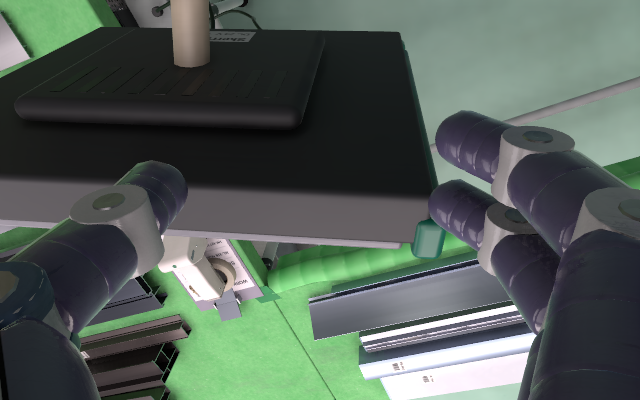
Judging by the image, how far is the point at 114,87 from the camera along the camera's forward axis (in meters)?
0.259

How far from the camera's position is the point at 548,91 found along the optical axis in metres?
1.418

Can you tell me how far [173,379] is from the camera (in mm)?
1060

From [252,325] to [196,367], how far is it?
230mm

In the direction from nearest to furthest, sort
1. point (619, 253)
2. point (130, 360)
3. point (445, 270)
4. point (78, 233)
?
point (619, 253) → point (78, 233) → point (445, 270) → point (130, 360)

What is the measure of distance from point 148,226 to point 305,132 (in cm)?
15.1

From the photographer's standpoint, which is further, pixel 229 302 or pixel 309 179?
pixel 229 302

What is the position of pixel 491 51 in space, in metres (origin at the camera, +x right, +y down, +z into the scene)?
(0.573, -0.496, 1.370)

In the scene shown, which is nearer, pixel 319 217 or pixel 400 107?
pixel 319 217

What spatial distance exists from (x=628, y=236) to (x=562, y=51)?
5.140ft

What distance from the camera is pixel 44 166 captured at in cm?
21.6

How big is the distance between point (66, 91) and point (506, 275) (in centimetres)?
27.0

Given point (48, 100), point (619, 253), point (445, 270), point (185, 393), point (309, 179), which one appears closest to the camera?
point (619, 253)

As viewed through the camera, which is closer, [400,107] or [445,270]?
[400,107]

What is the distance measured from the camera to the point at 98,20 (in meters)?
0.614

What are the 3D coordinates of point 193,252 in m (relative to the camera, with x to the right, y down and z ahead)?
(-0.227, 0.094, 0.736)

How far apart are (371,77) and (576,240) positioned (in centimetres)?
26.3

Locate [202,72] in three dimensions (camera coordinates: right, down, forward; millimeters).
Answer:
(-80, -87, 279)

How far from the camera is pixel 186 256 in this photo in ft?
2.360

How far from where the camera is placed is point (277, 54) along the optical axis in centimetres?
31.0

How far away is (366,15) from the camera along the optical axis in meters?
1.351

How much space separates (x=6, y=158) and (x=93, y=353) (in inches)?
37.54

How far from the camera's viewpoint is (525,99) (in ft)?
4.723
